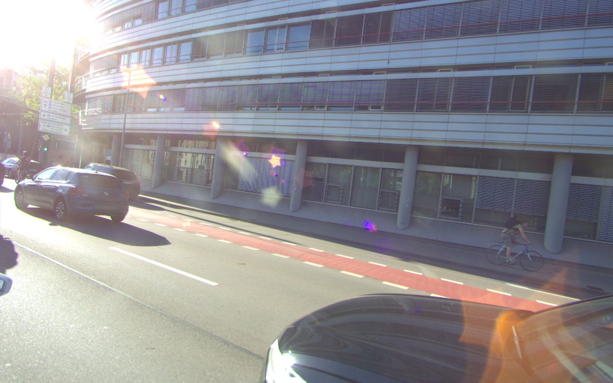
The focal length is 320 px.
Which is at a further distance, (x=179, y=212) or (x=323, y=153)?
(x=323, y=153)

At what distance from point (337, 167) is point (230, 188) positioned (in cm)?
747

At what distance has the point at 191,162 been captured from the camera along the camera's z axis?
22.3 m

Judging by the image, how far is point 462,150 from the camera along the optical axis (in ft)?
48.8

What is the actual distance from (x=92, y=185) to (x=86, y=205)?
25.3 inches

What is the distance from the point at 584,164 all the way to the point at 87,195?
18.1 meters

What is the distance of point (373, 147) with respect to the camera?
54.9 ft

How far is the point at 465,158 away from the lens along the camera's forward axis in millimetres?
14938

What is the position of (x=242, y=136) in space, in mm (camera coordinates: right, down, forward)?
(-3913, -3662, 18943)

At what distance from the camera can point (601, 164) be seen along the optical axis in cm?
1289

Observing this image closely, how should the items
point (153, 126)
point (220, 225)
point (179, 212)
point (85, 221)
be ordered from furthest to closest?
point (153, 126) → point (179, 212) → point (220, 225) → point (85, 221)

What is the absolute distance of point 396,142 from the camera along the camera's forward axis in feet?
49.5

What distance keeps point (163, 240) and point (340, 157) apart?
1139cm

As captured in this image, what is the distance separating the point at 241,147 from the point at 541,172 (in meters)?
16.1

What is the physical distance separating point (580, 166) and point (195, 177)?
21.6 m

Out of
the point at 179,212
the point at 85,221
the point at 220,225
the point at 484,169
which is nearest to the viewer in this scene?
the point at 85,221

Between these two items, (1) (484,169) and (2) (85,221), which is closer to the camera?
(2) (85,221)

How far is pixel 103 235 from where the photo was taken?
7.65 m

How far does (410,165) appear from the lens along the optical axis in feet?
49.6

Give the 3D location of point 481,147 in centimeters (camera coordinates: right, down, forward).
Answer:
(751, -220, 1361)

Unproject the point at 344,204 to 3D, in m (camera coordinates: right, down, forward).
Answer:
(2.02, 0.21, 17.35)

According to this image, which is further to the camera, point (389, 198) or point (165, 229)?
point (389, 198)

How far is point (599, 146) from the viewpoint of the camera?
11863mm
